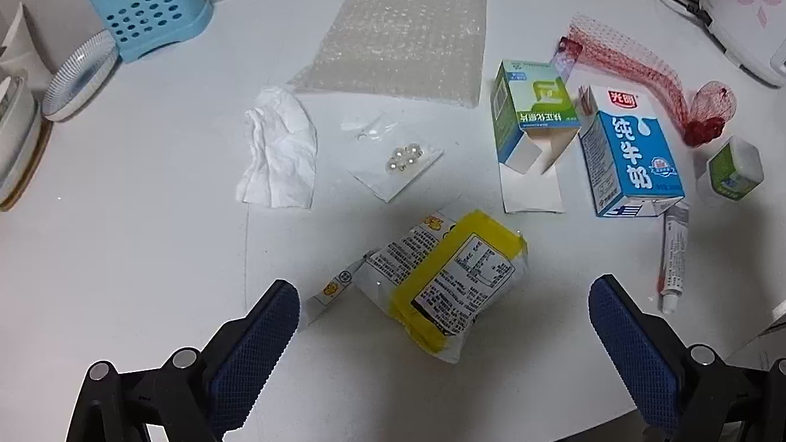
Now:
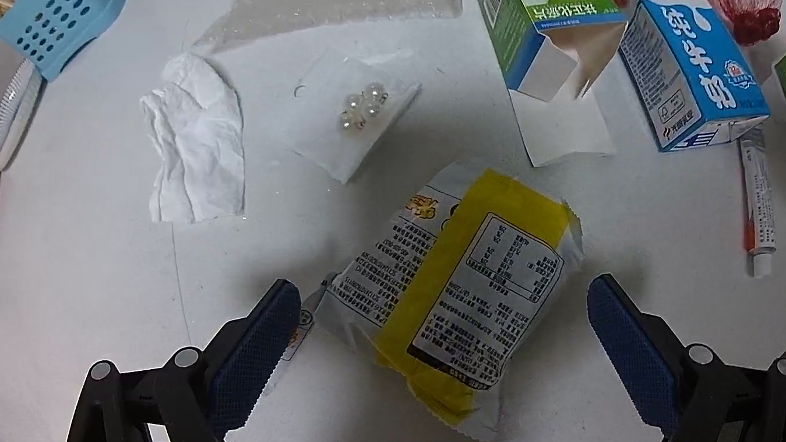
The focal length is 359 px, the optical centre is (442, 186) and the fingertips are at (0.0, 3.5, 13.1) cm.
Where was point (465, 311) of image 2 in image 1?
[449, 288]
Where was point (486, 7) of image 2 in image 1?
[494, 105]
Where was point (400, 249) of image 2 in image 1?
[416, 244]
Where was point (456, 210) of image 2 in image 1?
[453, 228]
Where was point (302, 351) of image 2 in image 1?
[341, 296]
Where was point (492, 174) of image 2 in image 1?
[478, 212]
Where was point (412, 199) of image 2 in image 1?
[427, 218]
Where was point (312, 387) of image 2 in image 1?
[344, 322]
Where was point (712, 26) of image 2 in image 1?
[651, 132]
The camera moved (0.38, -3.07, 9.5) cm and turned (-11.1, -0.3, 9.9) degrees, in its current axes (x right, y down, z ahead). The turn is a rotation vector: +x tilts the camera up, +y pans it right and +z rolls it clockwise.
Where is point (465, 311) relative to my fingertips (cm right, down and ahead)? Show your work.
Same point in image 1: (449, 288)
Lens distortion: small
Without the rotation = (449, 288) rotated by (11.1, 0.3, -9.9) degrees = (462, 213)
Disparity in y = 213 − 311 = -98 px
Pixels from centre = 213 − 186 = 27 px
Depth = (focal length × move down − pixels from centre × move ahead) / disparity = (359 × (-3.07) − 27 × 9.5) / (-98) = (-1102.13 − 256.5) / (-98) = -1358.63 / (-98) = 13.9 cm
Right of the camera ≈ 0.9 cm
Down from the camera ≈ 5.1 cm
From the fingertips = (right, down, depth) − fingertips = (0.9, 5.1, 13.9) − (0.0, 3.5, 13.1) = (0.9, 1.6, 0.8) cm
Between the fingers? maybe
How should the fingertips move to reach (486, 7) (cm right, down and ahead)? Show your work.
Same point in image 1: (494, 105)
Lens distortion: too large to triangulate
Depth ≈ 19.0 cm
Right of the camera ≈ 2.6 cm
Down from the camera ≈ -10.4 cm
From the fingertips = (right, down, depth) − fingertips = (2.6, -10.4, 19.0) − (0.0, 3.5, 13.1) = (2.6, -13.9, 5.9) cm
Between the fingers? no
